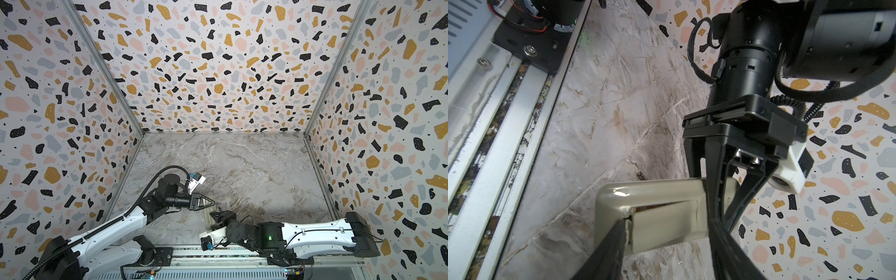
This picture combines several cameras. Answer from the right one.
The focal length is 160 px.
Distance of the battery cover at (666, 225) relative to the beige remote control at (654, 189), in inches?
1.1 in
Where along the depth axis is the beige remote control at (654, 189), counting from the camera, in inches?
4.7 in
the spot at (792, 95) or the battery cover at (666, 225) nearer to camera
The battery cover at (666, 225)
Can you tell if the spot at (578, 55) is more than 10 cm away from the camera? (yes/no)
Yes
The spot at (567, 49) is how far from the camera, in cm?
26.8 cm
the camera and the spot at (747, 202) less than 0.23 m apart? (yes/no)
Yes
